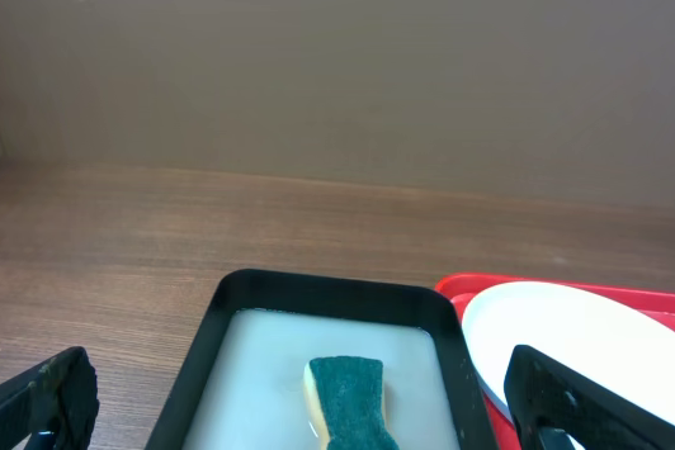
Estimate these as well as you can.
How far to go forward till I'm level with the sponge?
111 millimeters
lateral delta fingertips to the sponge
Right 27 millimeters
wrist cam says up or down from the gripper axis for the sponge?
Down
